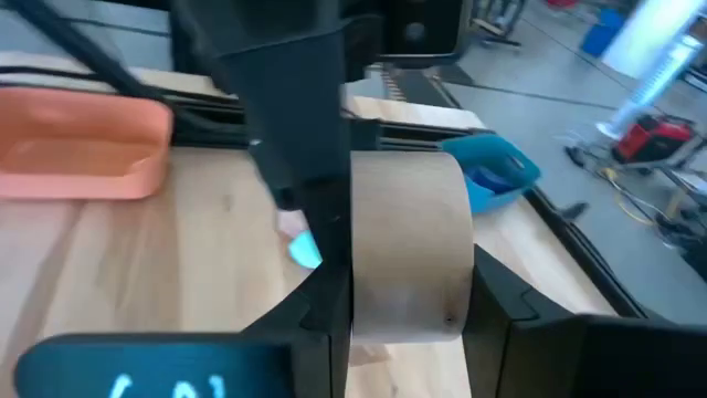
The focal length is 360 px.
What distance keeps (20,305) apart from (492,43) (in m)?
4.850

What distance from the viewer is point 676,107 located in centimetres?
310.1

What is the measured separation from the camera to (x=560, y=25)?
507.5 cm

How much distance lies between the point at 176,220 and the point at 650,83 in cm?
369.4

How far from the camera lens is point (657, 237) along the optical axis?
226.3 cm

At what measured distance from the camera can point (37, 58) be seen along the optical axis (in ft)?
1.383

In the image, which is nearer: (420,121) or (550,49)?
(420,121)

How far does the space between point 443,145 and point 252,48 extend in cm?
44.8

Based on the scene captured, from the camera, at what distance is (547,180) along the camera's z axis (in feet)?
7.878

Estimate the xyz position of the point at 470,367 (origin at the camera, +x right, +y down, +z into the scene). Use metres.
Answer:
(0.023, 0.035, 0.076)

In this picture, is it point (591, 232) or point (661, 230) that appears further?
point (661, 230)

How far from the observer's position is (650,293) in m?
1.844

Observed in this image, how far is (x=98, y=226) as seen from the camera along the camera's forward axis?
322 mm

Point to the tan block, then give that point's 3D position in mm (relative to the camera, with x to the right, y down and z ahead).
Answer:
(408, 239), at (12, 9, 89)

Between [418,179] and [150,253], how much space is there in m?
0.303

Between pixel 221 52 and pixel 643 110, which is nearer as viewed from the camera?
pixel 221 52

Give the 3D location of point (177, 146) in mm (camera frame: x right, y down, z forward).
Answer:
(-217, -66, 426)

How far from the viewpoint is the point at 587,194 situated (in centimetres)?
241.1
